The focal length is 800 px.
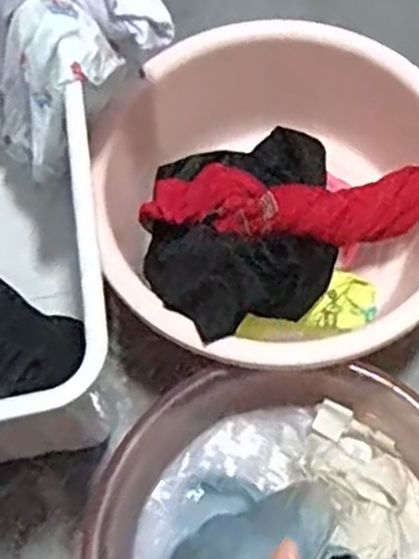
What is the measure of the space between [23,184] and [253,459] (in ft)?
1.344

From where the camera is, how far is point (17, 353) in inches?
31.03

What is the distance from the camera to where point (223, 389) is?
748mm

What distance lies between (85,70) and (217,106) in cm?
24.2

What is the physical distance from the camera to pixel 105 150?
81.7cm

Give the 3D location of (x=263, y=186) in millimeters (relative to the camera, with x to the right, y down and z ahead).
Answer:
(59, -101, 852)

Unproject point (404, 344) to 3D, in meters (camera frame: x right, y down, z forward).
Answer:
(0.214, 0.071, 0.862)

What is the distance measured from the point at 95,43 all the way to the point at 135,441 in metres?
0.348

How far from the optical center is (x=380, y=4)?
41.68 inches

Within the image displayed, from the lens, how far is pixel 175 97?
885 millimetres

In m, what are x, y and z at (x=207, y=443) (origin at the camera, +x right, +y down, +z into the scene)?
(0.001, 0.156, 0.780)

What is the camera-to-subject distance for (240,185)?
859 mm

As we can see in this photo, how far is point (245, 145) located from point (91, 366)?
1.380ft

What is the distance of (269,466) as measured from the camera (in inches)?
30.41

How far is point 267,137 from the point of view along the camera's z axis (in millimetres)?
908

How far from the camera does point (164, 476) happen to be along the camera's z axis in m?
0.768

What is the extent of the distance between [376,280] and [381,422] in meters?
0.177
